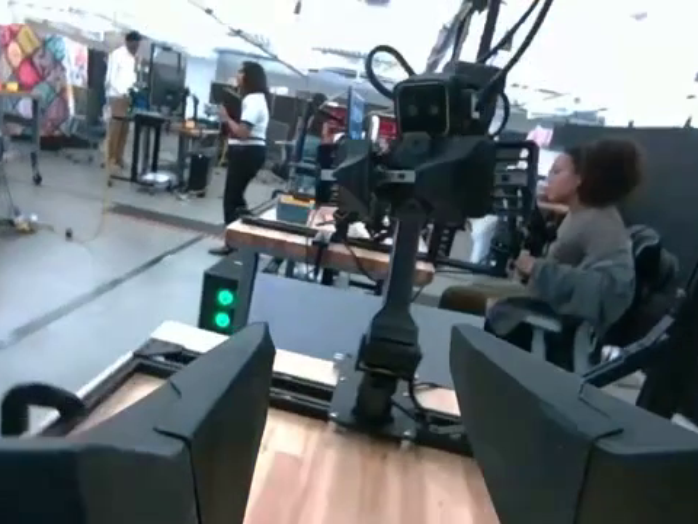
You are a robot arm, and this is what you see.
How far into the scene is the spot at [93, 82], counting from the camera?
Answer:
Approx. 16.8 ft
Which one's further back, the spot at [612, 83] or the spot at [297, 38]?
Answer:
The spot at [297, 38]
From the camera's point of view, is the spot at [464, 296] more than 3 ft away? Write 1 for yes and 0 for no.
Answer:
1
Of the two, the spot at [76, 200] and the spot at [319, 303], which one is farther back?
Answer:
The spot at [76, 200]
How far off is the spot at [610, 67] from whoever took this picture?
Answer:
Approx. 14.4 ft
